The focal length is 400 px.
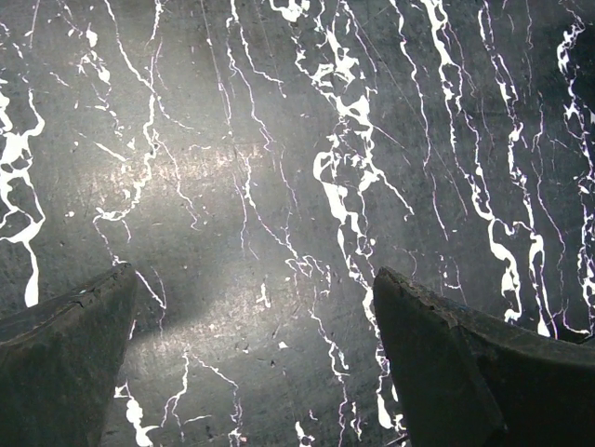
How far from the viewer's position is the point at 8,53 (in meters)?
0.20

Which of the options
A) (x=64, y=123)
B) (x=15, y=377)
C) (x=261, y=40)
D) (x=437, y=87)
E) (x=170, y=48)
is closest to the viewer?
(x=15, y=377)

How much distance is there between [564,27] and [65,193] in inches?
18.33

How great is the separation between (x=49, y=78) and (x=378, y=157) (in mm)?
220

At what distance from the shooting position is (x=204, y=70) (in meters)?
0.25

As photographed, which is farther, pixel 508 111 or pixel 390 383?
pixel 508 111

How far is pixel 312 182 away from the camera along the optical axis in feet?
0.92

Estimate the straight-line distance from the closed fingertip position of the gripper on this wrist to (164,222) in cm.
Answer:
10.7

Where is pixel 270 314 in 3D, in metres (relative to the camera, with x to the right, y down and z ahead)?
(-0.018, 0.059, 0.259)

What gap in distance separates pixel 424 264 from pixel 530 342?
0.24 m

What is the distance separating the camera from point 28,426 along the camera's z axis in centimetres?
7.4

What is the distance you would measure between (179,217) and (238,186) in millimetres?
42

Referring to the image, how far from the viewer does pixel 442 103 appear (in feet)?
1.10

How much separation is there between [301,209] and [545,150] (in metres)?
0.26

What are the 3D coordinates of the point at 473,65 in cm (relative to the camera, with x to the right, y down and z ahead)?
(14.8, -13.3, 35.3)

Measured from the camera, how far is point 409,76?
1.055 ft

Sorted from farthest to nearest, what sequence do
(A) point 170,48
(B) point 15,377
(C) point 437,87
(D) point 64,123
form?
1. (C) point 437,87
2. (A) point 170,48
3. (D) point 64,123
4. (B) point 15,377

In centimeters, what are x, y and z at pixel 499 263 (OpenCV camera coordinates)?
(17.0, 3.4, 35.4)

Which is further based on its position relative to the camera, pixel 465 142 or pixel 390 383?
pixel 465 142

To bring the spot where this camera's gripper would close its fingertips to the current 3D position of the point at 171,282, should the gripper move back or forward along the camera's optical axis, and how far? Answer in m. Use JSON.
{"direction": "forward", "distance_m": 0.084}

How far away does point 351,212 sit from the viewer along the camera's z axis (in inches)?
11.46

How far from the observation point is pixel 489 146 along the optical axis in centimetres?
35.6

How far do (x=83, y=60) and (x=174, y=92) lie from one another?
2.08 inches

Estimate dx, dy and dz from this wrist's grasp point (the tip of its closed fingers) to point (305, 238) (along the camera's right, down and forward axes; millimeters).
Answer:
(21, -9, 125)

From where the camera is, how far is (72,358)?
0.09m

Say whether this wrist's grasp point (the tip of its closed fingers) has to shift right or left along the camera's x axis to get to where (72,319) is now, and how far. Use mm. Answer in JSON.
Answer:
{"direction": "left", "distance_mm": 39}

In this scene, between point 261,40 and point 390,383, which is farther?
point 390,383
